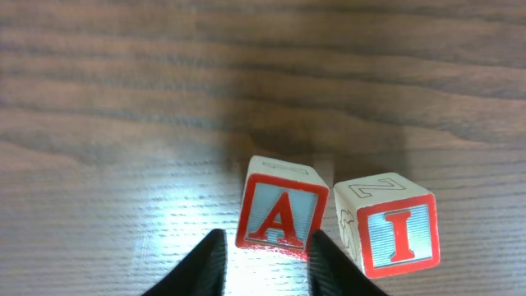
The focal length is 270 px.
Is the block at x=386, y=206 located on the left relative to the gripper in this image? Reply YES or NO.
NO.
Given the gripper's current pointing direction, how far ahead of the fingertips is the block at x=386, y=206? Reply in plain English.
The forward offset of the block at x=386, y=206 from the gripper's fingertips along the gripper's pointing direction is 0.006 metres.
